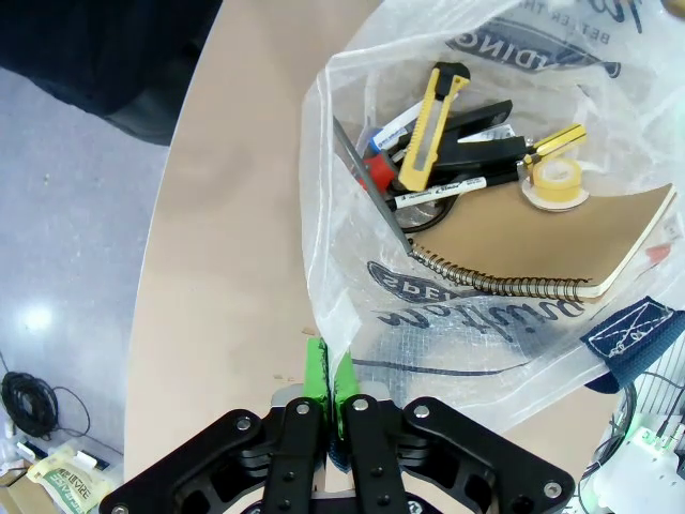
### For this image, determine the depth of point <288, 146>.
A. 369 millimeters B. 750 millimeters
A. 369 millimeters

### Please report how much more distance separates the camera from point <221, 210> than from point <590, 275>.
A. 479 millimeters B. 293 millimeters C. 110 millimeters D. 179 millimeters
D. 179 millimeters

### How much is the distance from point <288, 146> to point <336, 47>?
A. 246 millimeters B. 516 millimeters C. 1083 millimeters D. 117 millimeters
D. 117 millimeters

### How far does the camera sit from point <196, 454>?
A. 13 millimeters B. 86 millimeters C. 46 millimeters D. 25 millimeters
B. 86 millimeters

